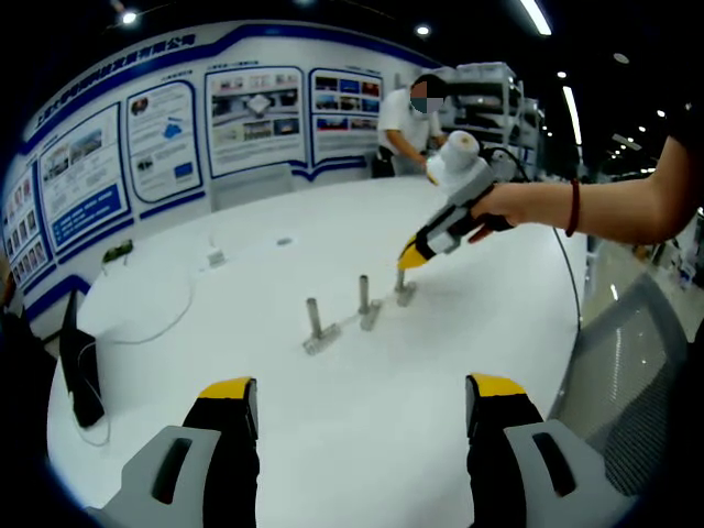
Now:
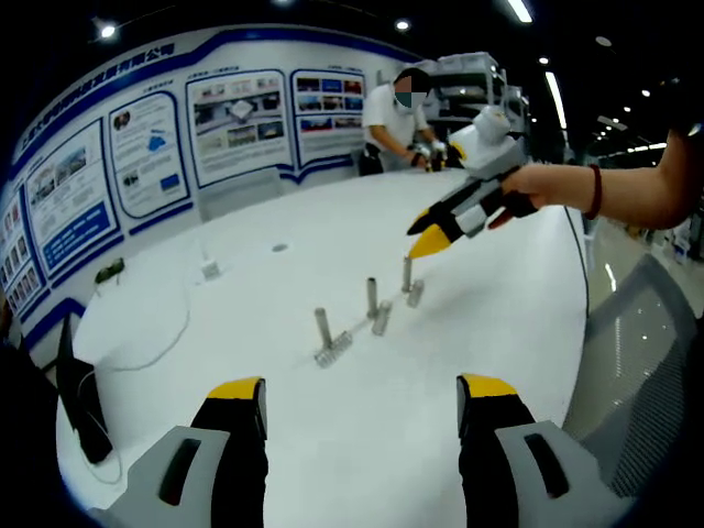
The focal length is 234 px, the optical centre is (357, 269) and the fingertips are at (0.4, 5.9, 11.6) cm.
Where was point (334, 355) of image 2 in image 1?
[322, 344]
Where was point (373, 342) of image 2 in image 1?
[362, 336]
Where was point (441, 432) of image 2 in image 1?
[435, 430]
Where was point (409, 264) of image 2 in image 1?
[402, 267]
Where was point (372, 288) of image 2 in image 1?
[364, 286]
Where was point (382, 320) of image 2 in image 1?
[371, 316]
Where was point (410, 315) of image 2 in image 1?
[401, 314]
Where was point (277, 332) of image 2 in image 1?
[272, 321]
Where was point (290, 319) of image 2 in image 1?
[286, 311]
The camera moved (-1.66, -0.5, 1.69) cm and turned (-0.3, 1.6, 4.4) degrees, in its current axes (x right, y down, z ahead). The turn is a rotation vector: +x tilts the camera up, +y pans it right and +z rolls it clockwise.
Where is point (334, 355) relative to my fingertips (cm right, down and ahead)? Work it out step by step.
In image 1: (322, 344)
Lens distortion: small
Without the rotation = (322, 344) rotated by (0.3, -1.6, -4.4) degrees = (321, 346)
Shift in x = 321 - 334 = -13 px
Pixels from centre = 321 - 357 = -36 px
Depth = (focal length × move right - pixels from centre × move ahead) / shift = (234 × (-1.66) - (-36) × 1.69) / (-13) = (-388.44 - (-60.84)) / (-13) = -327.6 / (-13) = 25.2 cm
Right of the camera ≈ -2.7 cm
Down from the camera ≈ 9.7 cm
From the fingertips = (right, down, depth) - fingertips = (-2.7, 9.7, 25.2) - (0.4, 5.9, 11.6) = (-3.1, 3.8, 13.6) cm
Between the fingers? no
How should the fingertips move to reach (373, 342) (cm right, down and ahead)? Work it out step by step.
In image 1: (362, 336)
Lens distortion: too large to triangulate
Depth by eye ≈ 27.2 cm
Right of the camera ≈ 1.9 cm
Down from the camera ≈ 8.8 cm
From the fingertips = (right, down, depth) - fingertips = (1.9, 8.8, 27.2) - (0.4, 5.9, 11.6) = (1.5, 2.9, 15.6) cm
Between the fingers? no
